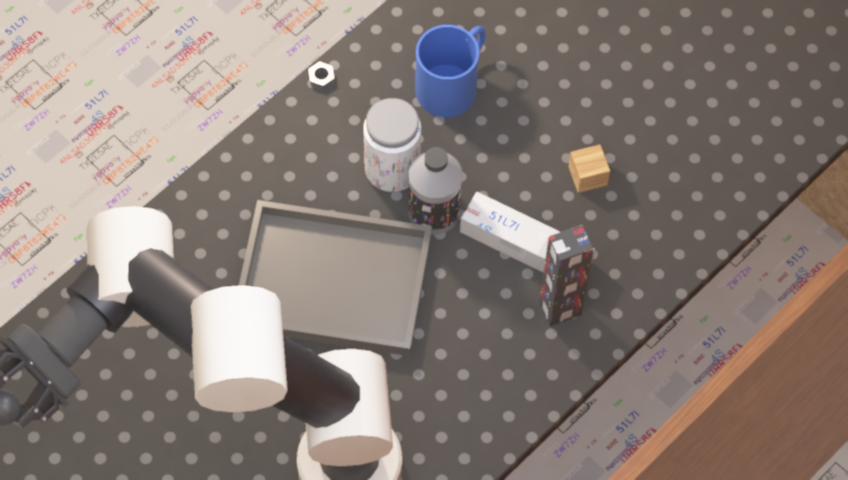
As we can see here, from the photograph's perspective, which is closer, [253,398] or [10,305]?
[253,398]

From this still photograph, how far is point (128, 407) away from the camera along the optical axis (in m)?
2.928

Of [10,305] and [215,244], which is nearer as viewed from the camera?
[215,244]

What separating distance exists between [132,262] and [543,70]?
771 mm

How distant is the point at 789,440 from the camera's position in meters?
3.117

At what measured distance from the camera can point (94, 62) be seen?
3.906 meters

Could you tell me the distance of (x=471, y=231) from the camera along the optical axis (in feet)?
9.920

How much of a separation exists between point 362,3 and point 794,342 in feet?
5.084

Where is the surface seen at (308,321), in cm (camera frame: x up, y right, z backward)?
(-10.6, -15.1, -298.0)

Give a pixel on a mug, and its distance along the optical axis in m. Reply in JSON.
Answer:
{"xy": [448, 69], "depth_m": 3.148}

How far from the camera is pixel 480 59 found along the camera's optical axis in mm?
3161

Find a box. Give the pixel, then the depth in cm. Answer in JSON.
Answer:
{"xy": [565, 275], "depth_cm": 285.2}

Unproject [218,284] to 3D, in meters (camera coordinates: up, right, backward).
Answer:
(-0.059, -0.271, -3.006)

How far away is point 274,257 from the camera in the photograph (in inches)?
118.92

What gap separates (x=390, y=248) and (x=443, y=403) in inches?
9.06

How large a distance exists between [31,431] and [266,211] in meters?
0.425

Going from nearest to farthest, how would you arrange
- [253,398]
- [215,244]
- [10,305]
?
[253,398]
[215,244]
[10,305]

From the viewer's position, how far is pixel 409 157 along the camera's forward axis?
117.75 inches

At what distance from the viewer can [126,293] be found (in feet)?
8.594
